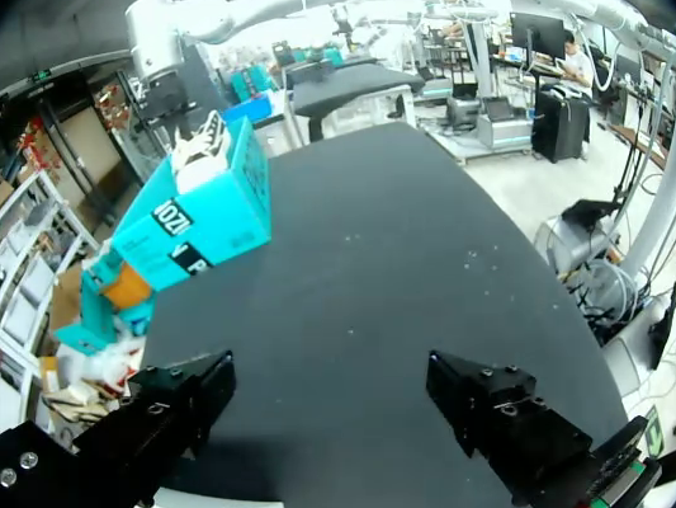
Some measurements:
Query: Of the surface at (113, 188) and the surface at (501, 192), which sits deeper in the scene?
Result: surface at (113, 188)
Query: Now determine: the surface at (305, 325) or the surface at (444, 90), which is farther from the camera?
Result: surface at (444, 90)
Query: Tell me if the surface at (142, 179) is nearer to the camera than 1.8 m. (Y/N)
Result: N
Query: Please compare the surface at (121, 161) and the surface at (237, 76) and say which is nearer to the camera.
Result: surface at (237, 76)
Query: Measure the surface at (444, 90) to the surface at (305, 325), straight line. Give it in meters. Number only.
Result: 3.23
